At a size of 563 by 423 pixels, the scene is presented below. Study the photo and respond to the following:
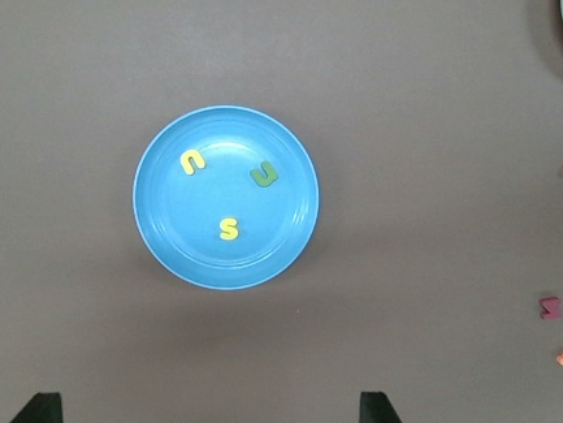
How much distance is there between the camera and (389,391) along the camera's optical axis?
60.9 cm

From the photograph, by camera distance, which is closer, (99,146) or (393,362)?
(99,146)

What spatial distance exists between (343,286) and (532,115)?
0.925ft

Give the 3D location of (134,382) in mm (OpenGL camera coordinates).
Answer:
(-173, -200, -578)

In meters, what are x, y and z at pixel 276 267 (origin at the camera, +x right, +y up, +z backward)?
(-0.007, -0.061, -0.550)

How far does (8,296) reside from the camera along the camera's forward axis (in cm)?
54.9

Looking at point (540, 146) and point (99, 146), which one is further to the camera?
point (540, 146)

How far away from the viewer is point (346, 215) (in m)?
0.572

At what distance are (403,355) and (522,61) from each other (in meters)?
0.355

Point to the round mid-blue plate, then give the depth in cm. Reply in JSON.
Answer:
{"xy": [167, 237], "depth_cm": 54.4}

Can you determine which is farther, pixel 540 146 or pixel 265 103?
pixel 540 146

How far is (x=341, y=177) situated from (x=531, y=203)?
22.0cm

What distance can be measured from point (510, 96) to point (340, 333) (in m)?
0.325

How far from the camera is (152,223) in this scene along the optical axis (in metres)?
0.536

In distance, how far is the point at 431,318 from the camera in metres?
0.600

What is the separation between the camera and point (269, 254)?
557 mm

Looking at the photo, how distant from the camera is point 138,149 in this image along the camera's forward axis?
0.539 metres

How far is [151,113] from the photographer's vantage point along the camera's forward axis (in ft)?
1.755
